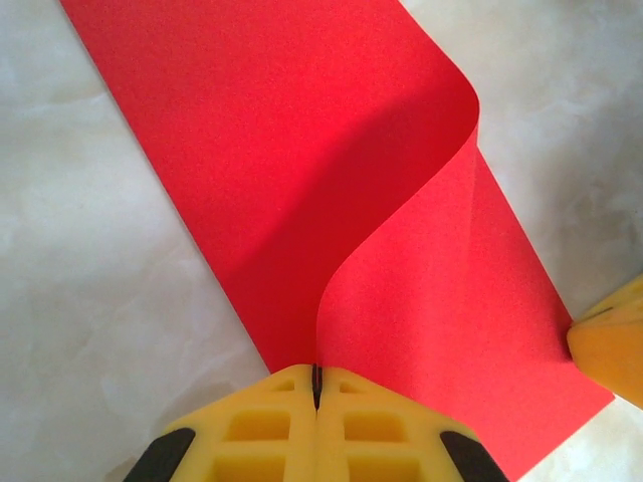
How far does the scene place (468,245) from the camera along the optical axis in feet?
0.428

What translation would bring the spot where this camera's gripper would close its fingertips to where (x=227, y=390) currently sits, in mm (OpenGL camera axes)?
(-25, -7, -17)

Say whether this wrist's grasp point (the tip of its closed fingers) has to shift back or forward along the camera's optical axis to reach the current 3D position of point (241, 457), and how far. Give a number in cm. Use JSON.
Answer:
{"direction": "back", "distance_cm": 3.5}

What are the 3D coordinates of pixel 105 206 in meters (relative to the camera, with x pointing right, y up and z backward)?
(-0.058, 0.011, -0.110)

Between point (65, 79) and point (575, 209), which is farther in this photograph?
point (575, 209)

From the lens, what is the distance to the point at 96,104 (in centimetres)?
11.2

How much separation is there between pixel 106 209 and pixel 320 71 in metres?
0.078

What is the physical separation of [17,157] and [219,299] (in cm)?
6.7

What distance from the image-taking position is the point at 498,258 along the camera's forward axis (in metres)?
0.133

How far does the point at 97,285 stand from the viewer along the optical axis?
107 millimetres

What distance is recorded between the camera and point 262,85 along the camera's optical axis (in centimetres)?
12.3

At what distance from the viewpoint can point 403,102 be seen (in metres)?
0.132

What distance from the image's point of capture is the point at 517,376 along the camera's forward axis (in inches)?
5.09

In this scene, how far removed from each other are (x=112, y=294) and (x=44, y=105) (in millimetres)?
56

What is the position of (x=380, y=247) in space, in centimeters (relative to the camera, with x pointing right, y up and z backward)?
(2.0, -0.1, -12.3)

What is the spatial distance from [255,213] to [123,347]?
0.171 feet

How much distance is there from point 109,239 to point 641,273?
18.3 cm

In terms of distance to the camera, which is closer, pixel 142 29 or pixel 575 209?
pixel 142 29

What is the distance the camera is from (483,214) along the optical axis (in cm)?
13.3

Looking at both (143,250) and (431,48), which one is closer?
(143,250)

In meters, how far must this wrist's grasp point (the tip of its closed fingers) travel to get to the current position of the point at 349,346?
0.026

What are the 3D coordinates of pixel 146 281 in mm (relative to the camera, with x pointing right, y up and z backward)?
(-47, -10, -110)

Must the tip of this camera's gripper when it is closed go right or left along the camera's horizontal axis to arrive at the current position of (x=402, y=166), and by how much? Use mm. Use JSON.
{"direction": "right", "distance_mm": 28}

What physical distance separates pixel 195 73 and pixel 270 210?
0.155 ft

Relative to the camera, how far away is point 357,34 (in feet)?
0.431
